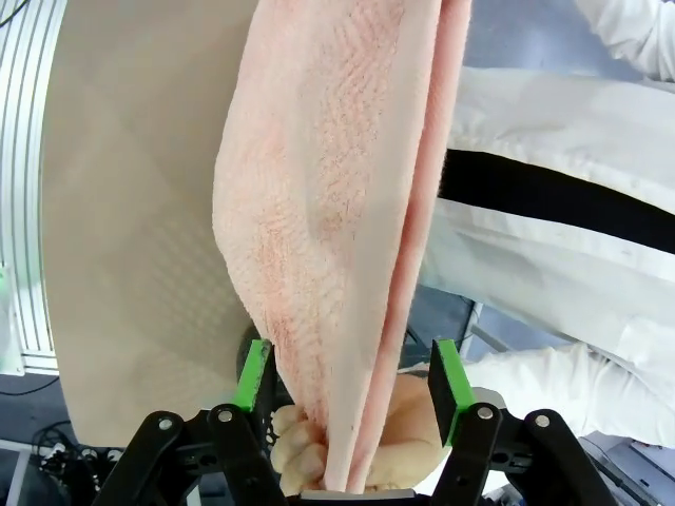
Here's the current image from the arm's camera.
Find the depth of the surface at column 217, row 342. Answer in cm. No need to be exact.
Around 59cm.
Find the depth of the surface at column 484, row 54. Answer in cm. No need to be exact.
Around 160cm.
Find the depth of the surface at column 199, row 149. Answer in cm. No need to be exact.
Around 50cm.
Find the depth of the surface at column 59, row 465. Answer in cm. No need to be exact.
Around 132cm.
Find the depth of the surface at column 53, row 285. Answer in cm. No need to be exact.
Around 46cm.
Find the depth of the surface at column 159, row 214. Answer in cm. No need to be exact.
Around 50cm.
